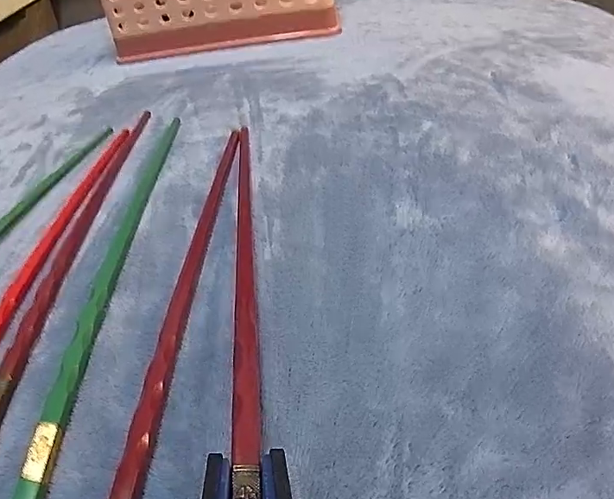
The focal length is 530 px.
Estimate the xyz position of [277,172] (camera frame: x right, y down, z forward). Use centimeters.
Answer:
(-1.3, -3.5, 23.9)

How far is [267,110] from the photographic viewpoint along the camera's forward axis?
0.292 meters

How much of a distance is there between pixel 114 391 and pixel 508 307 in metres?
0.128

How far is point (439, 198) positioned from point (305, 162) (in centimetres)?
6.5

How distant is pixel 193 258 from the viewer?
0.195 m

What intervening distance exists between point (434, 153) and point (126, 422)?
6.90 inches

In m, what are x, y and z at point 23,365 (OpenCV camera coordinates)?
(-0.098, 0.038, 0.164)

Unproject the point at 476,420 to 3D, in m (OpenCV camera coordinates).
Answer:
(0.047, 0.044, 0.135)

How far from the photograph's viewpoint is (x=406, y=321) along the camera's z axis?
0.542ft

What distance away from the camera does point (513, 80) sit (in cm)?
30.6

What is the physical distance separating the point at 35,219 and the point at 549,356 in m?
0.228

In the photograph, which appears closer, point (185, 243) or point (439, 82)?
point (185, 243)

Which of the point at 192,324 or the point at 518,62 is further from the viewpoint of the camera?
the point at 518,62

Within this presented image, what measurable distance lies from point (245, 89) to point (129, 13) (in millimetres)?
150

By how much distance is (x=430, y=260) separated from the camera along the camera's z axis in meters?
0.185

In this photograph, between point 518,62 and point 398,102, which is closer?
point 398,102

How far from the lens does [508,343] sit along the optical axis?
0.505 feet

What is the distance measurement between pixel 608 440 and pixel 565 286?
0.060m

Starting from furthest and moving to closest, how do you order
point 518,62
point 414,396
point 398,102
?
1. point 518,62
2. point 398,102
3. point 414,396

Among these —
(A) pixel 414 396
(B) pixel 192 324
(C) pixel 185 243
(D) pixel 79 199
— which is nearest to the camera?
(A) pixel 414 396

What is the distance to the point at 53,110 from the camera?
348 millimetres

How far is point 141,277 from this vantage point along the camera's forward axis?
0.194m

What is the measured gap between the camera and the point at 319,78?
321 mm
